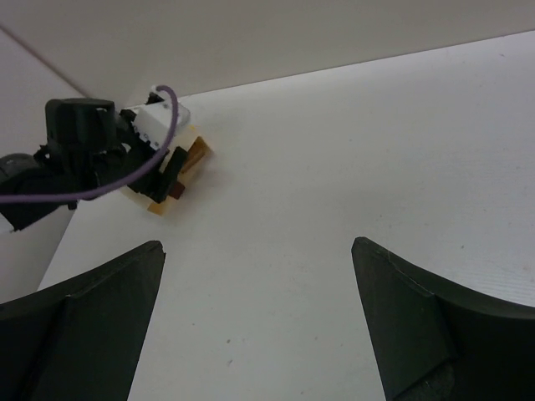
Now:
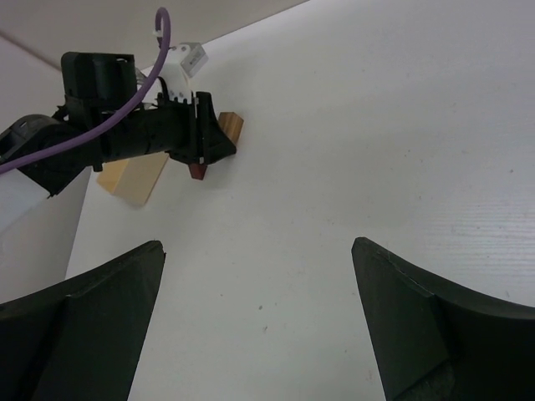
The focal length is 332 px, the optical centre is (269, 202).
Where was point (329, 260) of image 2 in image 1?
[298, 304]
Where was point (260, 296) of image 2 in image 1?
[229, 329]
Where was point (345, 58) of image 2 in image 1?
[337, 126]
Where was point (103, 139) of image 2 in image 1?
moved
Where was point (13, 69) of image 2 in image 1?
[35, 83]
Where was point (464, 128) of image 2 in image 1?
[428, 204]
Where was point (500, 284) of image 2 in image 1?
hidden
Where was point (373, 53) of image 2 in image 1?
[360, 127]
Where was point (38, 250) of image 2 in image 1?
[17, 255]
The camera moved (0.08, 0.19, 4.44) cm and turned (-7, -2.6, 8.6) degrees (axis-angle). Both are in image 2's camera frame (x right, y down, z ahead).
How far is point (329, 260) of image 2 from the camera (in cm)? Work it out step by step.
In image 1: (298, 304)
Lens distortion: small
With the camera's turn undone = (298, 304) rotated by (7, 2.6, -8.6) degrees = (324, 255)
Parallax in x = 324 - 329 = -5 px, too small to triangulate
Depth by eye ≈ 40.0 cm
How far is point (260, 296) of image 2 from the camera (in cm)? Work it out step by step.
In image 1: (229, 329)
Lens distortion: small
With the camera's turn undone = (229, 329) rotated by (7, 2.6, -8.6) degrees = (261, 287)
Parallax in y = 287 - 296 = -9 px, too small to triangulate
Depth by eye ≈ 44.0 cm
